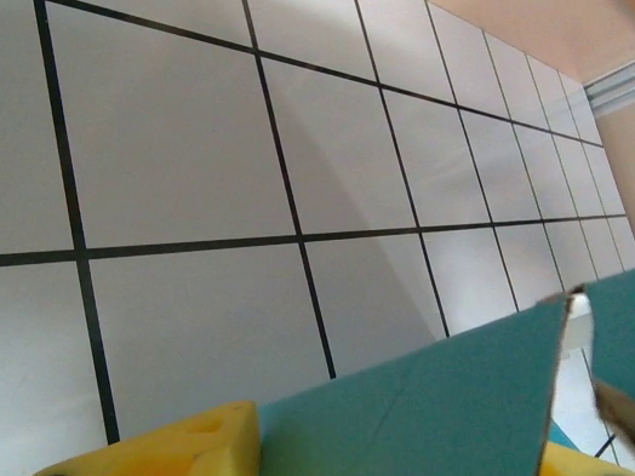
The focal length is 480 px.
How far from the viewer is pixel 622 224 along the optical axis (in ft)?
2.019

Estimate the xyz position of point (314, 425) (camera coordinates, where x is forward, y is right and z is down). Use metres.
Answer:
(0.086, -0.001, 0.034)

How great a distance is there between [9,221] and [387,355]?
17.9 cm

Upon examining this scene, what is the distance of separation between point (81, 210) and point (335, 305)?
12.1cm

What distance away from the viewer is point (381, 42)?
0.335 m

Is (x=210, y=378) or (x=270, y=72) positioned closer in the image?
(x=210, y=378)

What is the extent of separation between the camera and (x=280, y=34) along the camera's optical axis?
26.5 cm

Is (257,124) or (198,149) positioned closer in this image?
(198,149)

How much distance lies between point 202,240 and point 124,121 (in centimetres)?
5.5

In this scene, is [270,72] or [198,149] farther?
[270,72]

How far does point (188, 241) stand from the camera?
0.192 metres

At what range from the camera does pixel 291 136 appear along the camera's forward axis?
0.249 metres

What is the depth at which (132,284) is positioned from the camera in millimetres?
172

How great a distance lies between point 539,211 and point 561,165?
11.3 cm

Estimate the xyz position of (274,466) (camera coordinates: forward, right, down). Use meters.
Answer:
(0.091, -0.008, 0.044)

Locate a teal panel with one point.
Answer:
(425, 431)

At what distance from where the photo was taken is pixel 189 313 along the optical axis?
0.183 metres

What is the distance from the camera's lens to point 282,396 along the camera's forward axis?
7.87 inches
